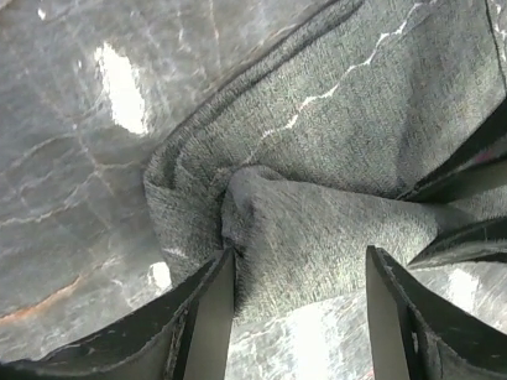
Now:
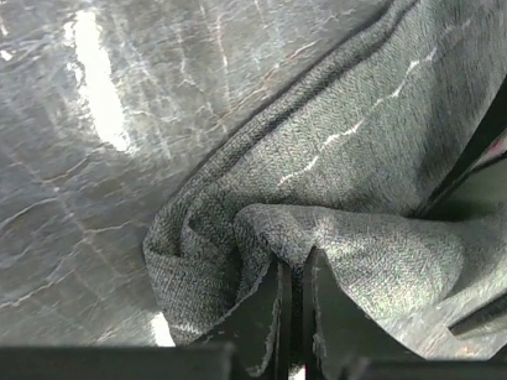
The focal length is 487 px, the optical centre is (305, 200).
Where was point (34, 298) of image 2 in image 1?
[52, 218]
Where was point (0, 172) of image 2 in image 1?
[32, 107]
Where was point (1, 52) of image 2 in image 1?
[38, 11]
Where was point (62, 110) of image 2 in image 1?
[82, 62]
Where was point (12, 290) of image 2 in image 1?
[36, 207]
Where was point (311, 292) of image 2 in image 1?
on the gripper
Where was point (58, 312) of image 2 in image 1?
[72, 233]
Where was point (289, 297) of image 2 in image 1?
on the gripper
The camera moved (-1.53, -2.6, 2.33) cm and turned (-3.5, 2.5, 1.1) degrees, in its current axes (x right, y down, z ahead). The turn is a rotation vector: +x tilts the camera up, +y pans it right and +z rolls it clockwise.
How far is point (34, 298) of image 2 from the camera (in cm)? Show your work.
In image 1: (52, 218)
Lens distortion: small
With the camera's turn undone = (52, 218) rotated by (3.5, -2.5, -1.1) degrees = (25, 193)
Disparity in y = 193 − 298 = -105 px
Pixels from centre = 193 − 200 = -7 px
Depth = (focal length × move down − pixels from centre × move ahead) / disparity = (487 × (-2.6) − (-7) × 2.33) / (-105) = (-1266.2 − (-16.31)) / (-105) = -1249.89 / (-105) = 11.9 cm
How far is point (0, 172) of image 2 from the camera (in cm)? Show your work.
In image 1: (32, 107)
Lens distortion: small
With the camera's turn undone = (32, 107) rotated by (3.5, -2.5, -1.1) degrees = (-3, 79)
Disparity in y = 79 − 172 = -93 px
Pixels from centre = 79 − 200 = -121 px
Depth = (focal length × move down − pixels from centre × move ahead) / disparity = (487 × (-2.6) − (-121) × 2.33) / (-93) = (-1266.2 − (-281.93)) / (-93) = -984.27 / (-93) = 10.6 cm
